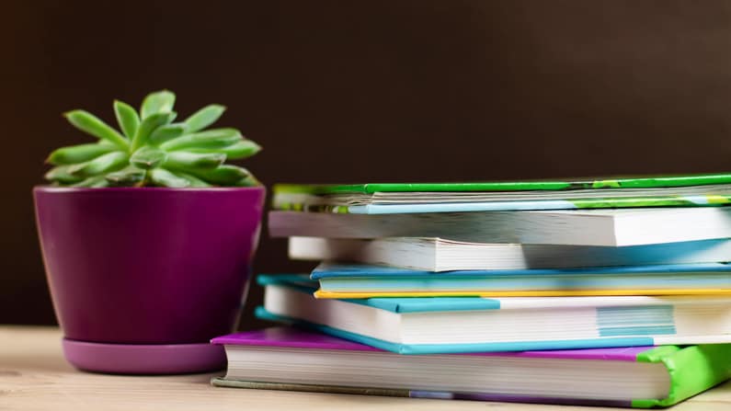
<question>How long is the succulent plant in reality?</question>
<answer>~12.0 cm</answer>
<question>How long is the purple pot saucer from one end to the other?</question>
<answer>~9.1 cm</answer>
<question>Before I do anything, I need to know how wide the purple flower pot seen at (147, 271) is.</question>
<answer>~11.4 cm</answer>
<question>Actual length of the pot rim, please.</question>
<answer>~13.0 cm</answer>
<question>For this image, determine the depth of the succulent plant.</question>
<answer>~81.7 cm</answer>
